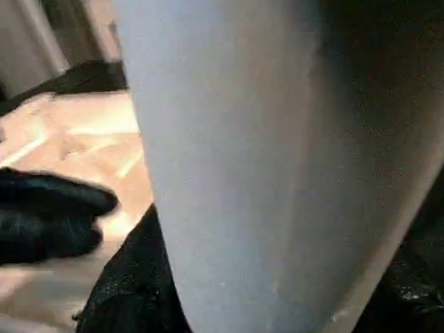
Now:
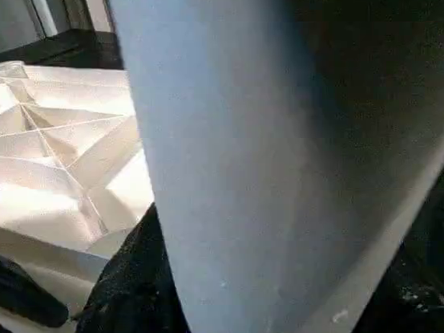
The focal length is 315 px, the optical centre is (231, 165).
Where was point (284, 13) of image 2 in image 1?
out of view
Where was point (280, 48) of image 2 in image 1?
out of view
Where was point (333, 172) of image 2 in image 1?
out of view
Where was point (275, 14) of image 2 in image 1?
out of view
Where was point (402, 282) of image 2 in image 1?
on the gripper
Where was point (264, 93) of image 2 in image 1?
out of view
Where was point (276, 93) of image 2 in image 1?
out of view
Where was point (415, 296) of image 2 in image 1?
on the gripper
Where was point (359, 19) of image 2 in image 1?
on the gripper
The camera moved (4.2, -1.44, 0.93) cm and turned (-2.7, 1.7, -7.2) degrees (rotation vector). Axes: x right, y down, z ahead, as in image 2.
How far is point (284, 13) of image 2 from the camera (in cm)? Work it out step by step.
In image 1: out of view, so can't triangulate
Depth by eye: about 3.6 cm
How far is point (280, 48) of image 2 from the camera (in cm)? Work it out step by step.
In image 1: out of view, so can't triangulate
Depth by eye: about 3.8 cm
